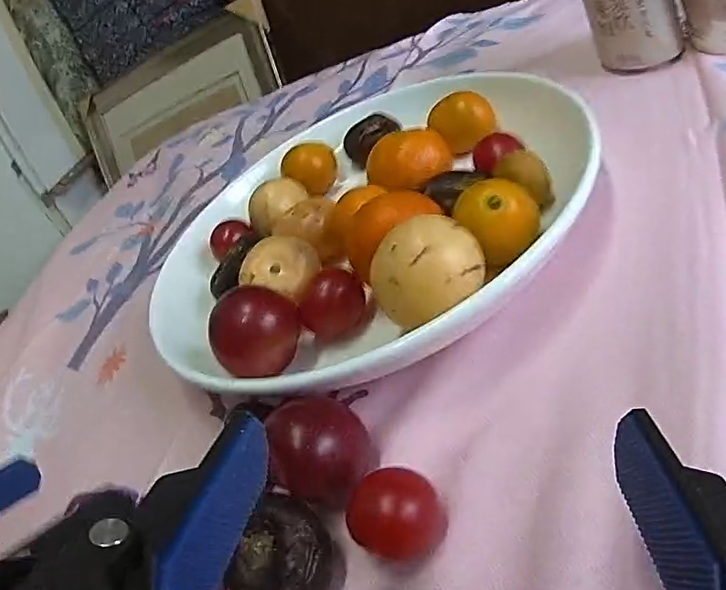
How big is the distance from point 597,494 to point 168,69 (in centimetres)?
136.9

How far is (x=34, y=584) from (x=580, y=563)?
0.137 m

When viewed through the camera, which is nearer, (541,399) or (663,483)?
(663,483)

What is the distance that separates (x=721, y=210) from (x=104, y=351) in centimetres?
38.8

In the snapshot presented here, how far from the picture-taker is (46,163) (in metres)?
1.375

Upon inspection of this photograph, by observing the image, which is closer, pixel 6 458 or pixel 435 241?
pixel 435 241

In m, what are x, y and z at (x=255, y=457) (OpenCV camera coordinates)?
(-0.022, 0.033, 0.110)

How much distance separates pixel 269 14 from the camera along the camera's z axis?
1.149 meters

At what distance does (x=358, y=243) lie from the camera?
237 millimetres

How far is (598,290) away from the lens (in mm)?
212

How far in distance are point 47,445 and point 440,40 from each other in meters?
0.500

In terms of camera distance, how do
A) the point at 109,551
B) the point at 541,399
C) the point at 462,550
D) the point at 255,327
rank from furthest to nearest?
the point at 255,327 > the point at 541,399 > the point at 462,550 > the point at 109,551

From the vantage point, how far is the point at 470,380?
0.695 ft

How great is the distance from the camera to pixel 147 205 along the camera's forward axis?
0.574m

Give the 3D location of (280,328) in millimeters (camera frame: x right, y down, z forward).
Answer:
(-34, 14, 229)

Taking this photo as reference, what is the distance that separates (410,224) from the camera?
0.201 meters

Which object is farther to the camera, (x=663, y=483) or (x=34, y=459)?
(x=34, y=459)

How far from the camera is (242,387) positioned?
0.211m

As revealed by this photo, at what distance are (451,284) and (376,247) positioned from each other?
0.161ft

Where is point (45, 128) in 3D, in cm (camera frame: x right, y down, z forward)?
(-91.9, -45.1, 137.0)

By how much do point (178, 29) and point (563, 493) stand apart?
4.944 ft

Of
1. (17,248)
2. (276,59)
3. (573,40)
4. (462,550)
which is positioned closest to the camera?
(462,550)

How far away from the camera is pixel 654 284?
19.8 centimetres
